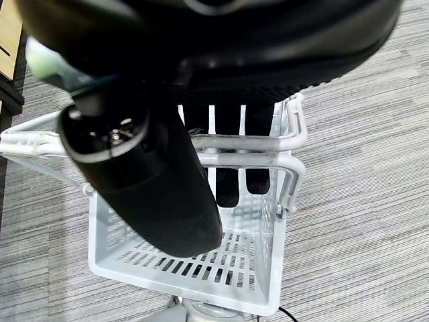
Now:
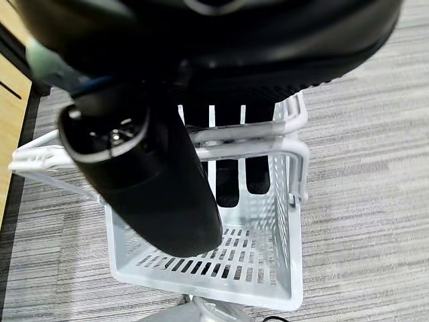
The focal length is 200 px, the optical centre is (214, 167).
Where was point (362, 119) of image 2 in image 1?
[333, 108]
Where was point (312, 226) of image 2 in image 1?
[299, 214]
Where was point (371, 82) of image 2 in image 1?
hidden
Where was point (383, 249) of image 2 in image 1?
[366, 228]
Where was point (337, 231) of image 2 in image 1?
[322, 216]
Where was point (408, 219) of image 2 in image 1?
[385, 197]
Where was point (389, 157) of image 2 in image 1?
[362, 141]
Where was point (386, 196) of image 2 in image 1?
[363, 178]
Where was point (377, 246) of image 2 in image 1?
[360, 226]
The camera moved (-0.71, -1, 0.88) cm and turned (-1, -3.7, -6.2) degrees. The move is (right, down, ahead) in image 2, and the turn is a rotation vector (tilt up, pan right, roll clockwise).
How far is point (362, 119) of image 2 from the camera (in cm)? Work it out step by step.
Match in image 1: (333, 108)
Lens distortion: small
Corrected for the turn = (333, 108) rotated by (1, 3.7, 6.2) degrees = (358, 116)
Shift in x = 358 - 362 = -4 px, too small to triangulate
Depth ~ 71.4 cm
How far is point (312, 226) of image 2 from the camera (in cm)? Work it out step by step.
Match in image 1: (299, 214)
Lens distortion: small
Corrected for the turn = (299, 214) rotated by (1, 3.7, 6.2) degrees = (309, 221)
Shift in y = 221 - 226 = -5 px, too small to triangulate
Depth ~ 59.3 cm
